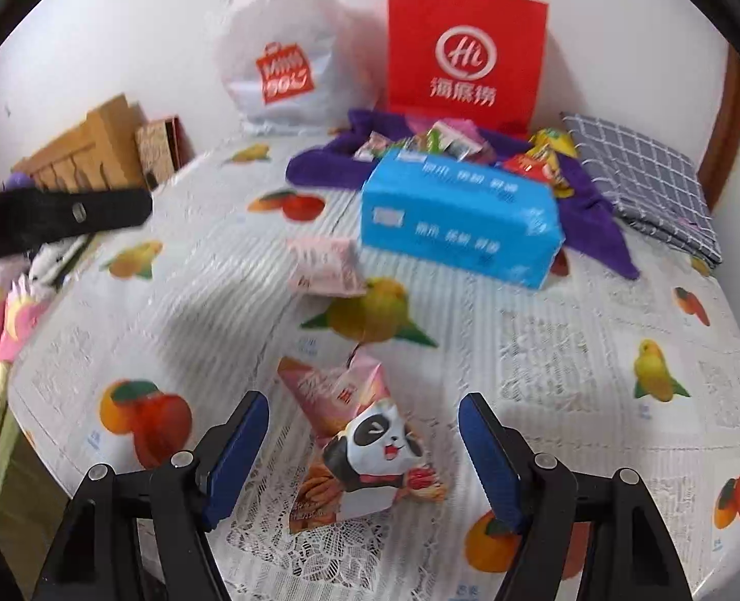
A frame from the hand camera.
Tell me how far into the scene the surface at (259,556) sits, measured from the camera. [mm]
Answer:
approximately 109 mm
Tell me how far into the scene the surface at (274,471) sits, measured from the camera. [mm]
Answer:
approximately 142 mm
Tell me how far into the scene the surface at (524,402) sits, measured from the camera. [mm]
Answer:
approximately 168 mm
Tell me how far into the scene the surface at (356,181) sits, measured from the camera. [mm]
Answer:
approximately 315 mm
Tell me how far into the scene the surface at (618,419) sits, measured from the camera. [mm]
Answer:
approximately 154 mm
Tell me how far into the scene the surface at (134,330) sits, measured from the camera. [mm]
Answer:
approximately 198 mm
